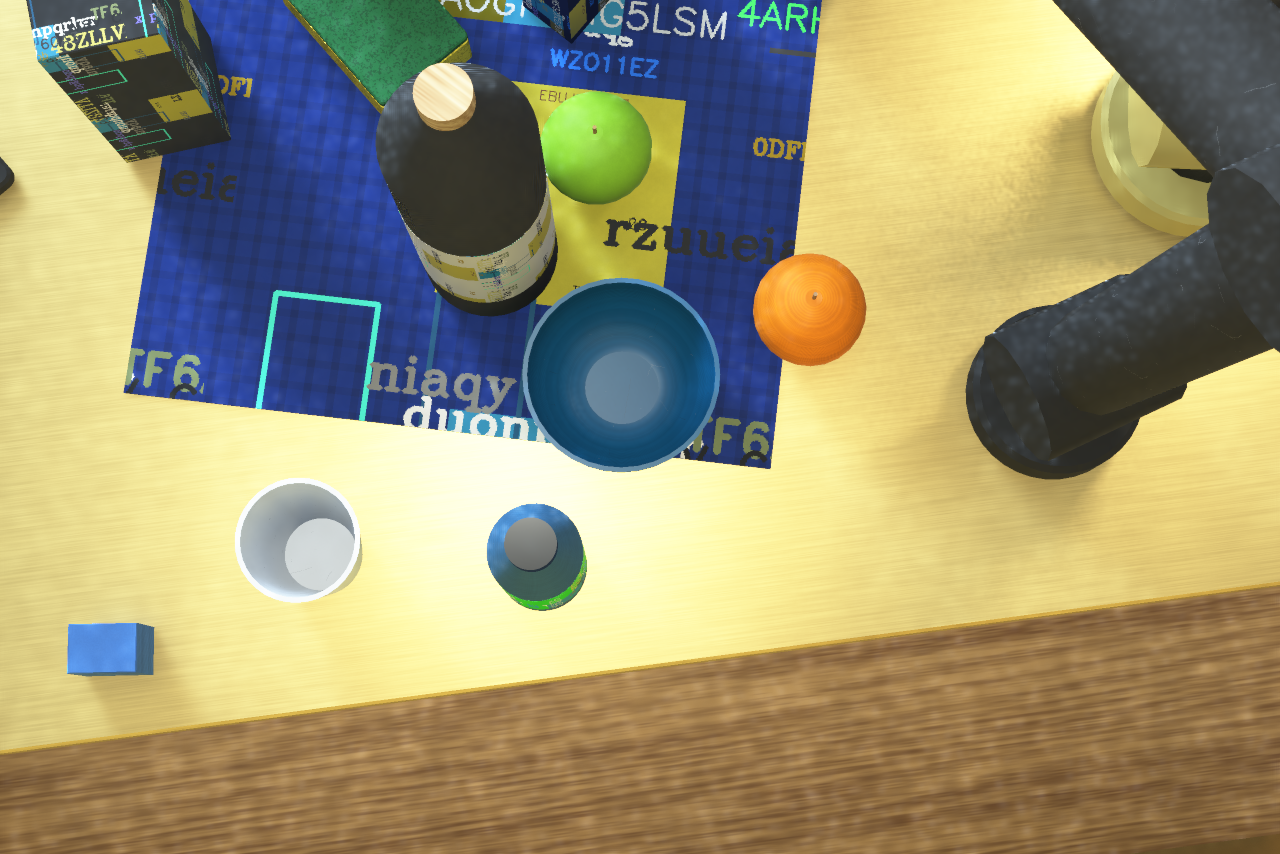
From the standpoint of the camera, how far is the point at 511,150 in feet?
3.339

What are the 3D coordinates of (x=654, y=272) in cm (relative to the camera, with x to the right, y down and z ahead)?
(0.9, -10.1, 126.8)

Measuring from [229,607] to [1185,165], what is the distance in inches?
25.66

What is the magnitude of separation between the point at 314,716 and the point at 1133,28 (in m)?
1.296

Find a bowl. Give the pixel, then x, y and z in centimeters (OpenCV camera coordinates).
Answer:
(621, 375), at (-1.2, -3.3, 125.2)

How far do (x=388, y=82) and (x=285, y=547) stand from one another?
0.305 m

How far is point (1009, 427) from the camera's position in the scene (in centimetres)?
121.7

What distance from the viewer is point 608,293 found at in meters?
1.229

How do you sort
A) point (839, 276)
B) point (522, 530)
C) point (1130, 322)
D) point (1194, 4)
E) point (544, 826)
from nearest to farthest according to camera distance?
point (1194, 4), point (1130, 322), point (522, 530), point (839, 276), point (544, 826)

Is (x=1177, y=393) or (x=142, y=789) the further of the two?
(x=142, y=789)

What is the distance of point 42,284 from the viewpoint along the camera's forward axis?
1.268 metres

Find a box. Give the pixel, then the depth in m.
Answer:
[134, 71], 1.135 m

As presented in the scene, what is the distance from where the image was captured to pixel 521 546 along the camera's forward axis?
1101mm

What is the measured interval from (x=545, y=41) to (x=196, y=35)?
0.227 metres

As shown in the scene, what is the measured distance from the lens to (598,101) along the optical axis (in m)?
1.223

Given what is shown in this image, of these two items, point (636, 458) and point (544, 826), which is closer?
point (636, 458)

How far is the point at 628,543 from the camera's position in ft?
4.069

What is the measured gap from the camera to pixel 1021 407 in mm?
1151

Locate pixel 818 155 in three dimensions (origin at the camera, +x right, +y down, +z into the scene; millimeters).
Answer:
(118, -179, 1282)
